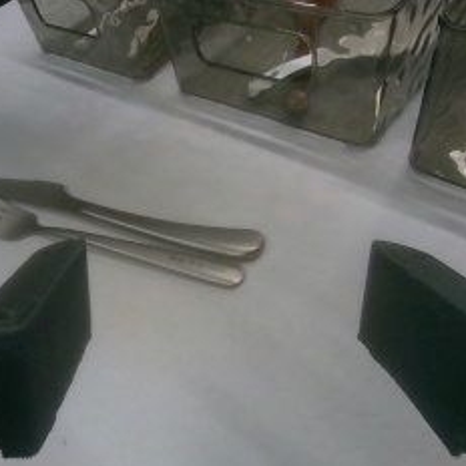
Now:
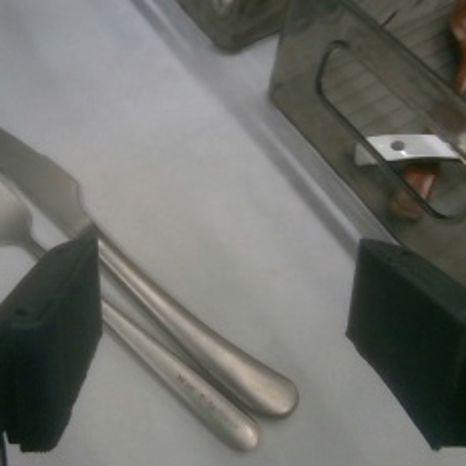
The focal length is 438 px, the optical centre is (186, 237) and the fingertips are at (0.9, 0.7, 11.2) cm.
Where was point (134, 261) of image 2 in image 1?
[117, 210]
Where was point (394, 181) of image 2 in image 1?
[283, 94]
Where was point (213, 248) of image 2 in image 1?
[171, 182]
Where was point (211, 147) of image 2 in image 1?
[151, 132]
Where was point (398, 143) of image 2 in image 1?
[275, 72]
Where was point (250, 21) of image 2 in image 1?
[152, 55]
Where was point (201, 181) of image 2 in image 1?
[150, 152]
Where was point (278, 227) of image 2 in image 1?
[213, 156]
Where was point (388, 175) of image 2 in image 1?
[279, 92]
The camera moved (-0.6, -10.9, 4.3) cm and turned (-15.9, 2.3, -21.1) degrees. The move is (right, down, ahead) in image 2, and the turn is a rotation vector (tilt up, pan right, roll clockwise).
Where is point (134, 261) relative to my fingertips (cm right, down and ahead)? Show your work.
Match in image 1: (117, 210)
Lens distortion: small
Corrected for the turn = (117, 210) rotated by (15.9, -2.3, 21.1) degrees = (133, 56)
Parallax in y = 56 - 261 = -205 px
Pixels from centre = 56 - 237 = -181 px
Depth = (focal length · move down - pixels from centre · move ahead) / parallax = (438 · (-10.9) - (-181) · 4.3) / (-205) = (-4774.2 - (-778.3)) / (-205) = -3995.9 / (-205) = 19.5 cm
Right of the camera = (x - centre x) · depth / focal length = (134 - 186) · 19.5 / 438 = -2.3 cm
Down from the camera = (y - centre y) · depth / focal length = (261 - 237) · 19.5 / 438 = 1.1 cm
From the fingertips = (right, down, depth) - fingertips = (-2.3, 1.1, 19.5) - (0.9, 0.7, 11.2) = (-3.2, 0.4, 8.3) cm
Between the fingers? no
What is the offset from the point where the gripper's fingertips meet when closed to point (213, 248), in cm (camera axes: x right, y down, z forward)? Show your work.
Match in image 1: (171, 182)
Lens distortion: small
Corrected for the turn = (171, 182) rotated by (15.9, -2.3, 21.1) degrees = (198, 48)
Parallax in y = 48 - 248 = -200 px
Pixels from centre = 48 - 237 = -189 px
Depth = (focal length · move down - pixels from centre · move ahead) / parallax = (438 · (-10.9) - (-189) · 4.3) / (-200) = (-4774.2 - (-812.7)) / (-200) = -3961.5 / (-200) = 19.8 cm
Right of the camera = (x - centre x) · depth / focal length = (213 - 186) · 19.8 / 438 = 1.2 cm
Down from the camera = (y - centre y) · depth / focal length = (248 - 237) · 19.8 / 438 = 0.5 cm
From the fingertips = (right, down, depth) - fingertips = (1.2, 0.5, 19.8) - (0.9, 0.7, 11.2) = (0.3, -0.2, 8.6) cm
Between the fingers? no
